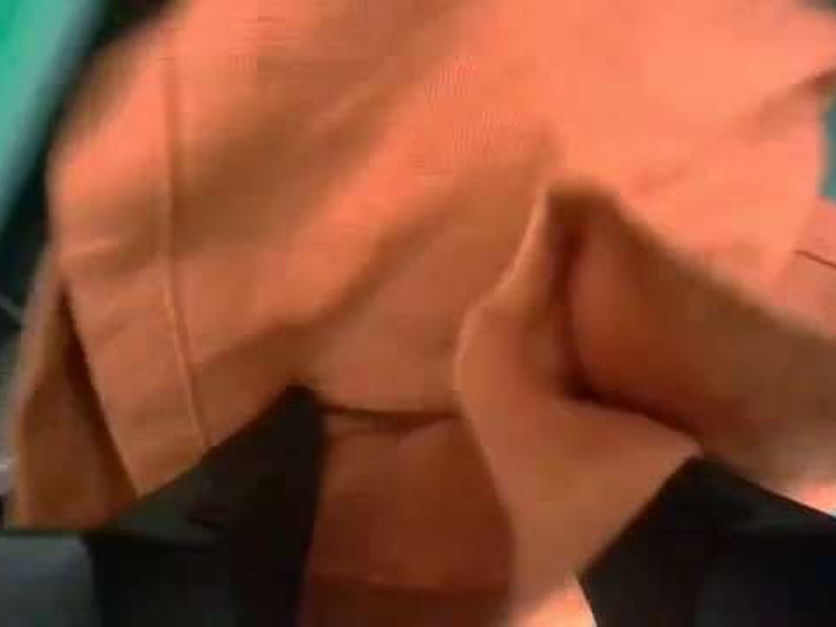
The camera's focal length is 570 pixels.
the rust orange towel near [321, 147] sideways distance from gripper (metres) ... left by 0.019
